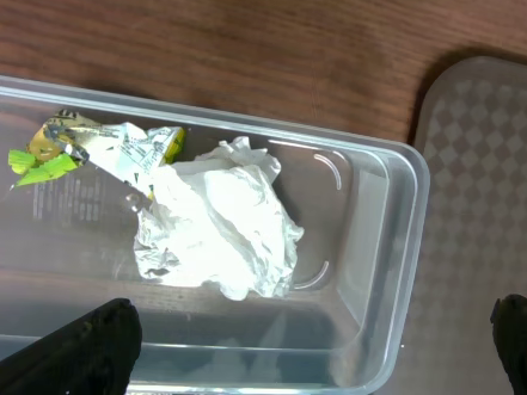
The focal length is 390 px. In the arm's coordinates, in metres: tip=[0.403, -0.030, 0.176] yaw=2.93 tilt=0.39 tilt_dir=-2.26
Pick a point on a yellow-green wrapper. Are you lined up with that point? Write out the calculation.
Yellow-green wrapper: pixel (60, 150)
Going straight down, the gripper lands at: (267, 212)
Gap right in the picture ≈ -0.112 m
Gap up in the picture ≈ 0.035 m
Picture right, in the arm's axes = (cos(yaw), sin(yaw)) = (cos(2.93), sin(2.93)) = (-0.978, 0.210)
Picture up, in the arm's axes = (-sin(yaw), cos(yaw)) = (-0.210, -0.978)
Move = gap right × picture right + gap up × picture up = -0.112 × (-0.978, 0.210) + 0.035 × (-0.210, -0.978) = (0.102, -0.058) m
Goal = tip + move = (0.403, -0.030) + (0.102, -0.058) = (0.505, -0.088) m
Length of the move = √(0.102² + (-0.058)²) = 0.117 m
Lined up (within 0.02 m)? 0.117 ≥ 0.02, so no
